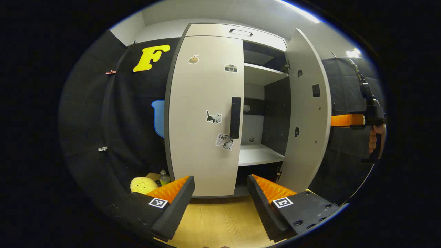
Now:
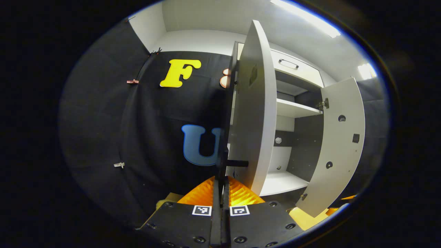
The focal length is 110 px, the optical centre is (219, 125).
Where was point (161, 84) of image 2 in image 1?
[134, 70]
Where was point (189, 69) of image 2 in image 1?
[158, 53]
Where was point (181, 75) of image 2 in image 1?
[151, 59]
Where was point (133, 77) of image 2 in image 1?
[111, 68]
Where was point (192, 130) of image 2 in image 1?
[160, 105]
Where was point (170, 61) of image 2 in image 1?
[142, 50]
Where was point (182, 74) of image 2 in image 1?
[152, 58]
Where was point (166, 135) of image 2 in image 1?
[139, 113]
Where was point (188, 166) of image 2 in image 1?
[161, 142]
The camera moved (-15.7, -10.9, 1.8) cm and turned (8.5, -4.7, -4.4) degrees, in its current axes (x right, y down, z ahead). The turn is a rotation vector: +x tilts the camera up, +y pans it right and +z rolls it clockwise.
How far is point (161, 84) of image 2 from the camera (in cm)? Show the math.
In image 1: (134, 70)
Lens distortion: too large to triangulate
Depth by eye ≈ 64.4 cm
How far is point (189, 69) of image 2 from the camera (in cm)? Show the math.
In image 1: (158, 53)
Lens distortion: too large to triangulate
Depth by eye ≈ 69.5 cm
